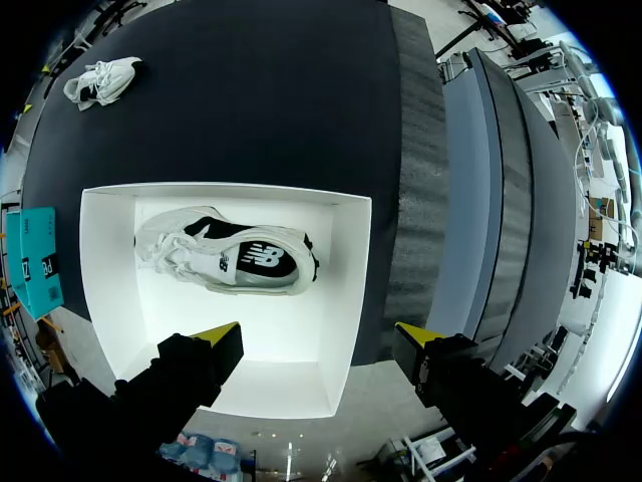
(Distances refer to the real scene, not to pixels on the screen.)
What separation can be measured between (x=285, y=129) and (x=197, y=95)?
0.19 m

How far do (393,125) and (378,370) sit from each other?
509 millimetres

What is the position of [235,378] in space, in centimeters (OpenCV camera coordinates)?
(-14.7, 23.1, 29.9)

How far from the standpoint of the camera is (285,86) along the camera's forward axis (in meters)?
0.29

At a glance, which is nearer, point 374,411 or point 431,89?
point 431,89

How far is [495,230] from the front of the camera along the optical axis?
455 millimetres

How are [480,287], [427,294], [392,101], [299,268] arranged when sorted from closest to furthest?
[299,268] < [392,101] < [427,294] < [480,287]

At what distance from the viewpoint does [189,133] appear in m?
0.28

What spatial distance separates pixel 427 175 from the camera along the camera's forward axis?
1.181 ft

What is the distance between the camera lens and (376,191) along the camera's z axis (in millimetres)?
346

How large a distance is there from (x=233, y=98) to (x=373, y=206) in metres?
0.31

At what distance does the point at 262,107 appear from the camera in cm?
29.4

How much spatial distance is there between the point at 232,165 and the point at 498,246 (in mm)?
674

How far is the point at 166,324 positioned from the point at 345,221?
38.2 centimetres

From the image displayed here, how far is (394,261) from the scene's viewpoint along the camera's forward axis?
37.2cm

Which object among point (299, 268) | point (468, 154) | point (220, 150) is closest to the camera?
point (299, 268)

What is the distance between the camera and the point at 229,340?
0.09m

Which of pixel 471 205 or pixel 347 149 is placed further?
pixel 471 205

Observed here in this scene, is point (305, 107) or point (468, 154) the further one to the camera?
point (468, 154)

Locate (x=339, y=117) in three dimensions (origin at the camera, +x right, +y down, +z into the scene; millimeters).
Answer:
(35, -221, 317)

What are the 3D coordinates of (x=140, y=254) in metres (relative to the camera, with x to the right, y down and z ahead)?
(-0.252, 0.012, 0.221)

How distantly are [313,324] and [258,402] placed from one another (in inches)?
6.66

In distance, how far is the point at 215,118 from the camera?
0.28 m
